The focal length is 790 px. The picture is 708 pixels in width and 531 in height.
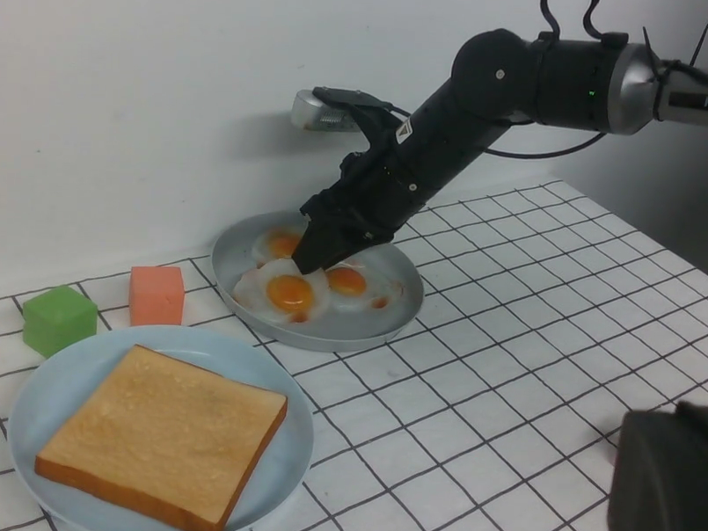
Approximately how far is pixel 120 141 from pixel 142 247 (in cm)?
10.4

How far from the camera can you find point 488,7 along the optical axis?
774 mm

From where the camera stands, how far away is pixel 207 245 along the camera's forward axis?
2.365ft

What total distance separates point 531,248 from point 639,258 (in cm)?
14.0

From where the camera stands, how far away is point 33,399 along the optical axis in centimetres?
51.0

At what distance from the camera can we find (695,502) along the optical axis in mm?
91

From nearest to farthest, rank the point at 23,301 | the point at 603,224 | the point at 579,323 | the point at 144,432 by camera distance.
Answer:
the point at 144,432, the point at 23,301, the point at 579,323, the point at 603,224

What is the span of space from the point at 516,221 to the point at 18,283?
0.549m

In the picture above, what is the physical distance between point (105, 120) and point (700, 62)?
0.845m

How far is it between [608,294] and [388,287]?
258mm

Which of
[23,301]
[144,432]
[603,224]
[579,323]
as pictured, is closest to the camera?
[144,432]

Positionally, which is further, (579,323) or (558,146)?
(558,146)

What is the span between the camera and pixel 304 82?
0.687 metres

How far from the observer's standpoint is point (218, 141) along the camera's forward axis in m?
0.664

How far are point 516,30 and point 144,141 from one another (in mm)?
412

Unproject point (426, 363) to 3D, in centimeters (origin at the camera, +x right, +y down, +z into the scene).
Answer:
(6.0, 8.2, 65.9)

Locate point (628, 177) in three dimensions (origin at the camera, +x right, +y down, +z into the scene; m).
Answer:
(0.400, -0.129, 1.158)

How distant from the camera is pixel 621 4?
904 mm

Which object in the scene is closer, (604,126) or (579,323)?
(604,126)

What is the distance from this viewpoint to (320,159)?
0.752 meters

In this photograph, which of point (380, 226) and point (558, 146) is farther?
point (558, 146)

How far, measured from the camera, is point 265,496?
1.634 feet

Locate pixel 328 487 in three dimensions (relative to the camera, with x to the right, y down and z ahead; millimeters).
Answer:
(-17, 147, 524)
